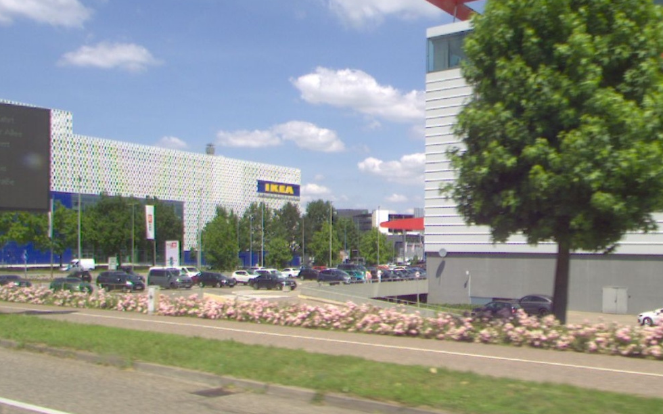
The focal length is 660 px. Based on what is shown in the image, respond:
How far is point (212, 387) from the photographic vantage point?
8.87 meters

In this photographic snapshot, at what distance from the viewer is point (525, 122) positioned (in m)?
11.8

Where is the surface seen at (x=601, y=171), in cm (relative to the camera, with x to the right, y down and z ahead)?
(452, -60, 1068)

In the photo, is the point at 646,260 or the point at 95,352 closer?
the point at 95,352

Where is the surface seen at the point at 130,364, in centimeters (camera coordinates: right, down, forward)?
(-298, 232, 1057)

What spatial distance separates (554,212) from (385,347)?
3850 millimetres

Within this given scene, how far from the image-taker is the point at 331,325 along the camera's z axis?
15477 millimetres

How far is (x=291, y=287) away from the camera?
59.1m

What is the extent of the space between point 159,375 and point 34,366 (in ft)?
6.96

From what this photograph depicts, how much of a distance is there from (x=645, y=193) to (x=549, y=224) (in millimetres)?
1825

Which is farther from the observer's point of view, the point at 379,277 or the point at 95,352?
the point at 379,277

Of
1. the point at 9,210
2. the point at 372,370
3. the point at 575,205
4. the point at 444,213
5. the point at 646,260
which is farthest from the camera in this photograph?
the point at 444,213

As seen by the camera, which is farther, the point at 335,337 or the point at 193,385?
the point at 335,337

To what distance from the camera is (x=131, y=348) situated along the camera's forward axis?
435 inches

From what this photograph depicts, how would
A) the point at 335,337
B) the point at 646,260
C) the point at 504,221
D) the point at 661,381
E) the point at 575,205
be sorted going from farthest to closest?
the point at 646,260
the point at 335,337
the point at 504,221
the point at 575,205
the point at 661,381

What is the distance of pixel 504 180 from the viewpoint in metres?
12.3

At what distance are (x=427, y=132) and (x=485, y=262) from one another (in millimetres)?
13912

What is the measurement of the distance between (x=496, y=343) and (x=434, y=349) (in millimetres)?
1431

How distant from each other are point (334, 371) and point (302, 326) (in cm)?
725

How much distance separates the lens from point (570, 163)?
10.8 meters

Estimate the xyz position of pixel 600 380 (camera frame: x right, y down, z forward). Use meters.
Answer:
(3.38, 2.09, 7.84)

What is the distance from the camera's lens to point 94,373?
10.0 metres

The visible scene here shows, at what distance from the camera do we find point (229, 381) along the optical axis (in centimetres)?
894
